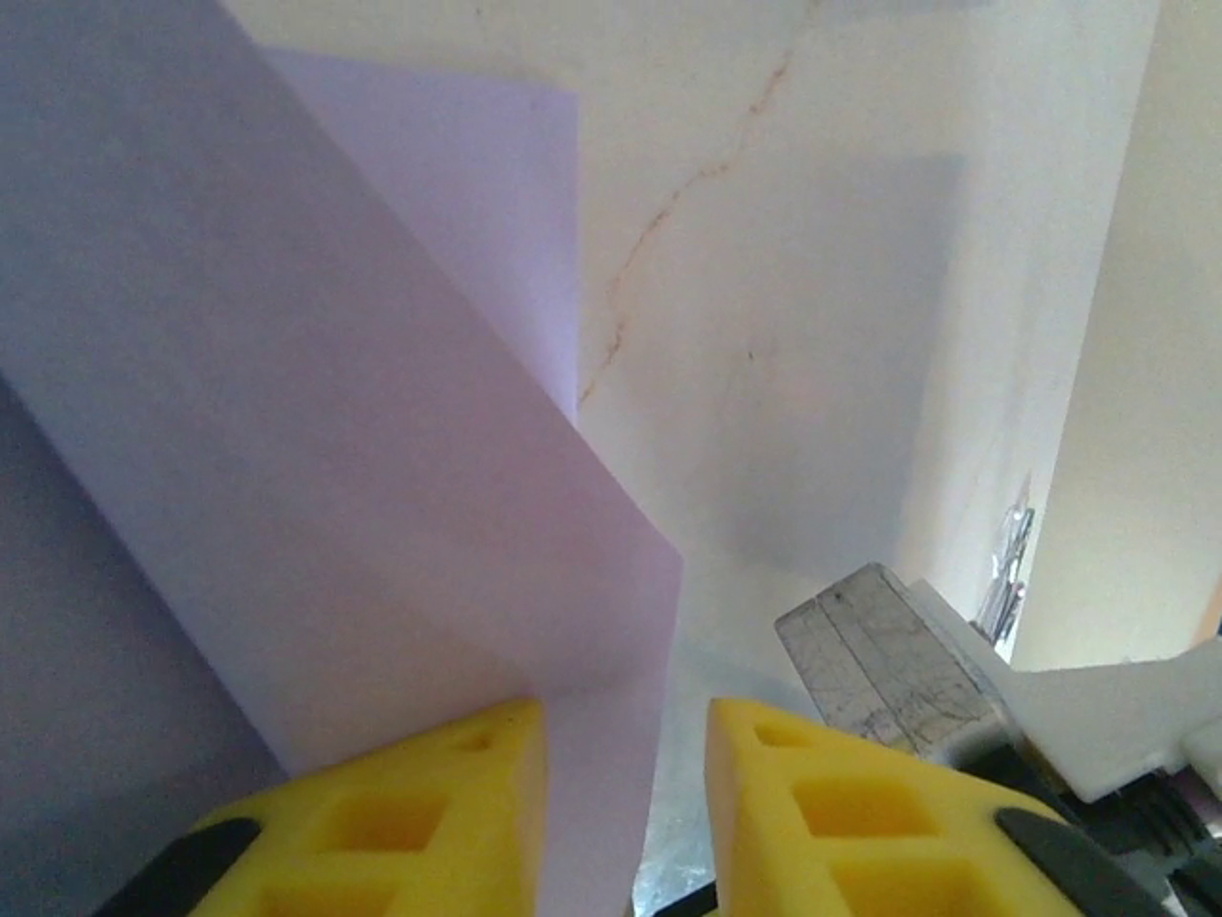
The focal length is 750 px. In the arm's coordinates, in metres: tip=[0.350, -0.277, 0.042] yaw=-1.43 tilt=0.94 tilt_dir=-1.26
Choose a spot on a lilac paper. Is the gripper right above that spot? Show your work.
Lilac paper: pixel (468, 153)
Going straight down, the gripper lands at: (492, 674)
Error right in the image ≈ 0.001 m
Error up in the image ≈ 0.069 m
Image right, in the arm's axes = (cos(yaw), sin(yaw)) = (cos(-1.43), sin(-1.43)) = (0.140, -0.990)
Image up, in the arm's axes = (-sin(yaw), cos(yaw)) = (0.990, 0.140)
Move = error right · image right + error up · image up = 0.001 · (0.140, -0.990) + 0.069 · (0.990, 0.140) = (0.068, 0.009) m
New position = tip + move = (0.350, -0.277) + (0.068, 0.009) = (0.418, -0.268) m
Length of the move = √(0.068² + 0.009²) = 0.069 m
Lined up (within 0.02 m)? 0.069 ≥ 0.02, so no
